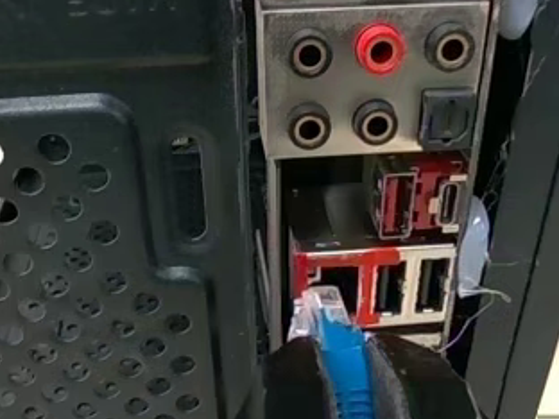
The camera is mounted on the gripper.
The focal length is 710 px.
If I'm looking through this camera, how far away is the port at (319, 258)?
Answer: 14.1cm.
Taking depth into account, what's the distance between the spot at (361, 394) and the port at (319, 258)?
Answer: 5.8cm.
How far is the spot at (513, 13) from where the picture was taken?
Answer: 12.4cm.
